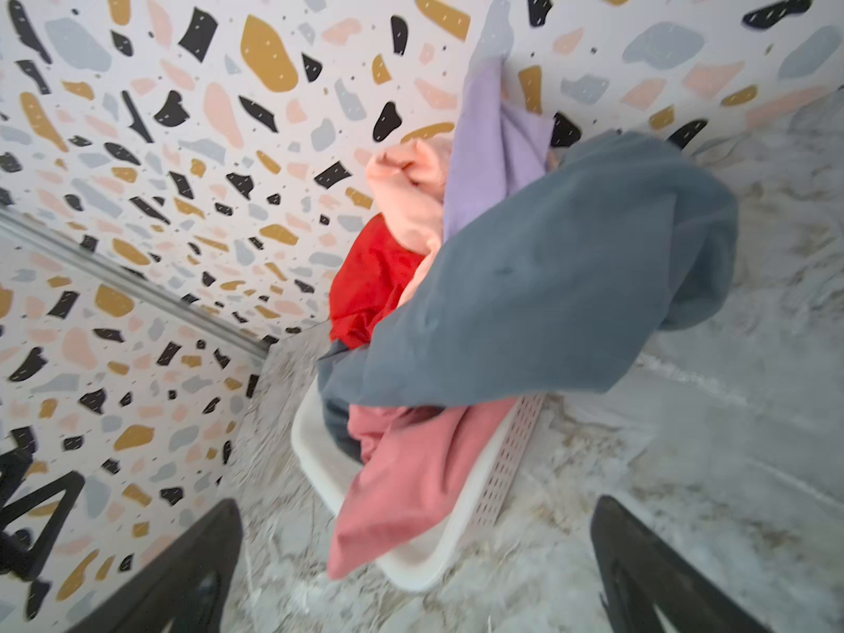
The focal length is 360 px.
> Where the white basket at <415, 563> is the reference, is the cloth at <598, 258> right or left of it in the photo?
right
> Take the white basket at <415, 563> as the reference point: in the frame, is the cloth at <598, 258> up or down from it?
up
